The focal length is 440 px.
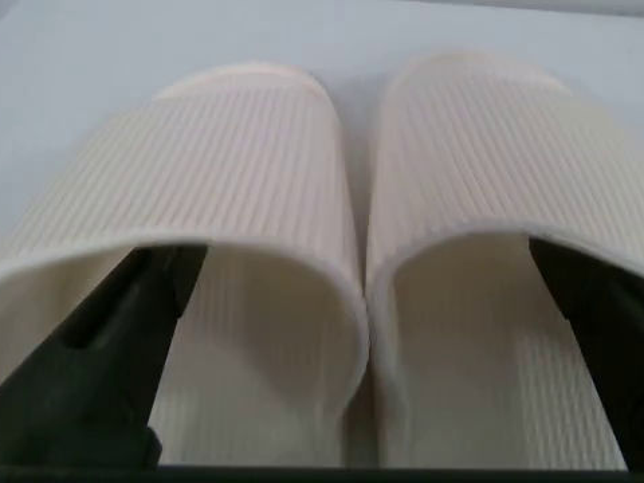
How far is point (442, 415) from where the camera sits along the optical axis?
0.166 metres

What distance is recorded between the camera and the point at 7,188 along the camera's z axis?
273mm

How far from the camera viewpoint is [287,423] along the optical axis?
0.586 ft

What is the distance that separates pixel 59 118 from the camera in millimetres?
293

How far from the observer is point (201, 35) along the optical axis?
311 millimetres

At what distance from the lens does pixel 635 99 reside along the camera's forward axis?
0.811 feet

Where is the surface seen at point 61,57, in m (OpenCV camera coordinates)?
(-0.182, -0.129, 0.313)

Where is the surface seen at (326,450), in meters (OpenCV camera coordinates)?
(0.002, 0.085, 0.177)

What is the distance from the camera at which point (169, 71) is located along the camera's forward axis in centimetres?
30.0

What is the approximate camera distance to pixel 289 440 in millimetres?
179

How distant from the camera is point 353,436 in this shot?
0.180 meters
